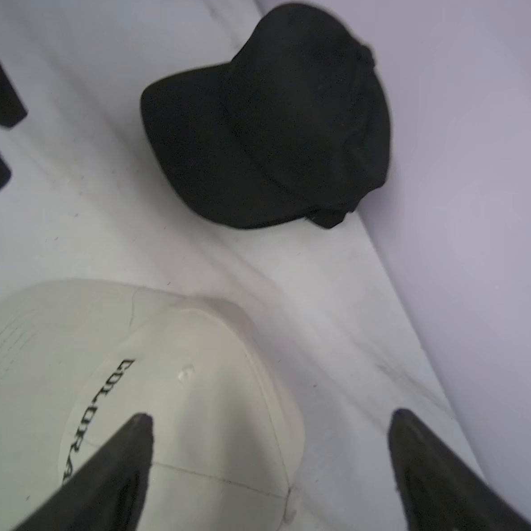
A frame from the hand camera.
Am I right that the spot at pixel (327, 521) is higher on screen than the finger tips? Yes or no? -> No.
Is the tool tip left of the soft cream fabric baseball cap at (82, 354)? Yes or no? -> no
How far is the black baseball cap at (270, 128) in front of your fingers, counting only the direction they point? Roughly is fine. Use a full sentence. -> The remaining forward travel before the fingers are even with the black baseball cap at (270, 128) is 23 cm.
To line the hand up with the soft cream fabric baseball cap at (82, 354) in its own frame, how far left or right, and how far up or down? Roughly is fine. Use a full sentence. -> Aligning the claw with the soft cream fabric baseball cap at (82, 354) in the gripper's own frame takes 14 cm left and 7 cm down.
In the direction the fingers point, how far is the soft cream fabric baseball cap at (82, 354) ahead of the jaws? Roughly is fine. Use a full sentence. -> The fingertips would draw level with the soft cream fabric baseball cap at (82, 354) after a forward move of 10 cm.
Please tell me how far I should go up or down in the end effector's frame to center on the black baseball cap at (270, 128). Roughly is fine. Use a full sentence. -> The up/down offset of the black baseball cap at (270, 128) from the tool axis, in the gripper's frame, is 6 cm up.
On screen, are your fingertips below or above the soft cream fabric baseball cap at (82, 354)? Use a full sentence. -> In the 2D image, the fingertips are below the soft cream fabric baseball cap at (82, 354).
